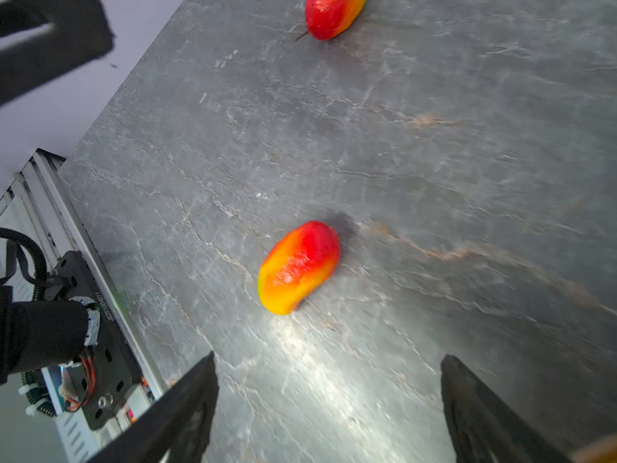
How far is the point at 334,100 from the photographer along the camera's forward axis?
263mm

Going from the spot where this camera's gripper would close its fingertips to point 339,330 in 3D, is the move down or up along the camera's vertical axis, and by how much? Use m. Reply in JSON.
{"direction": "down", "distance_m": 0.030}

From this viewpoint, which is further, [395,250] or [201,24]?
[201,24]

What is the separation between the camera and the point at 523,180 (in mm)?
185

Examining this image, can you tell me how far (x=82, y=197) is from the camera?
39.4 cm

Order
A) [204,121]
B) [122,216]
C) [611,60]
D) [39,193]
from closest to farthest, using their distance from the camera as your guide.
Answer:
1. [611,60]
2. [204,121]
3. [122,216]
4. [39,193]

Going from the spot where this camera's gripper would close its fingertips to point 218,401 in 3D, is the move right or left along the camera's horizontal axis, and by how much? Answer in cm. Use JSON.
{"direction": "left", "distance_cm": 8.7}

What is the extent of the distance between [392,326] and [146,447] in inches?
6.89

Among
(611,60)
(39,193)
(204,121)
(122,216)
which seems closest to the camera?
(611,60)

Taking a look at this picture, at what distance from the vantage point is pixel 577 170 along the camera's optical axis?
172mm

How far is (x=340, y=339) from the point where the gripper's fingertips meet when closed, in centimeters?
12.8

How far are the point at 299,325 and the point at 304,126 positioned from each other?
18.5cm

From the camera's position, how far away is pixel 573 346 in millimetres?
158

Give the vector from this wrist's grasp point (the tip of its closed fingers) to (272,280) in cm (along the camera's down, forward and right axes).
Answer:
(-1.2, 10.8, -3.3)

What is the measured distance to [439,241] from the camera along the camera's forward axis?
0.657ft

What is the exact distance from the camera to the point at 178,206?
31.8cm

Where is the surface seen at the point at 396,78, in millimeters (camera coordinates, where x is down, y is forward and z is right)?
(-139, 241, 86)

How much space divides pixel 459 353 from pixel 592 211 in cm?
13.1

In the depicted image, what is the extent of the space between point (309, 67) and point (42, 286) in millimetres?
393

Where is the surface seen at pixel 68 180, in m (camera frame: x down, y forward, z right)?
(-0.073, 0.418, -0.361)

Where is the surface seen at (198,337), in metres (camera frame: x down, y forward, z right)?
(0.099, 0.272, -0.109)

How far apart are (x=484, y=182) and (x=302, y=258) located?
15.4 cm

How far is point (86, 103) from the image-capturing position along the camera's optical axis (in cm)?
41.5

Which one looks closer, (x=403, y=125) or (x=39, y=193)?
(x=403, y=125)

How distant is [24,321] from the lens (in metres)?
0.258

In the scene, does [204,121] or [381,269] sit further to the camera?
[204,121]

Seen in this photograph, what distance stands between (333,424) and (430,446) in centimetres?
7.1
